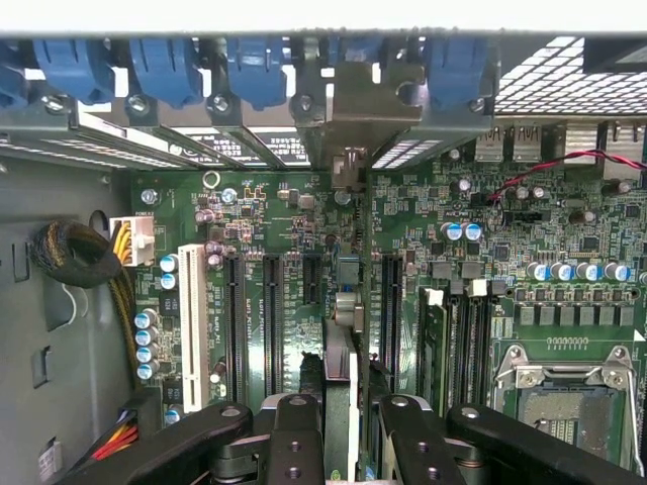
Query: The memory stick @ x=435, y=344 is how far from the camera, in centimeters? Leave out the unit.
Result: 20.3
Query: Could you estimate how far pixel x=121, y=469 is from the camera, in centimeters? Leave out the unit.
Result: 7.7
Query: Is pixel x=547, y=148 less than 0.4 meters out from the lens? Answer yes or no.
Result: yes
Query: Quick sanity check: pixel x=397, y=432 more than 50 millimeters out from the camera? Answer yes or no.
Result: yes
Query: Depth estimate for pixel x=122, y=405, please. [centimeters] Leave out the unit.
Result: 20.7
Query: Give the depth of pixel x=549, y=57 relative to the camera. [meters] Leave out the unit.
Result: 0.096
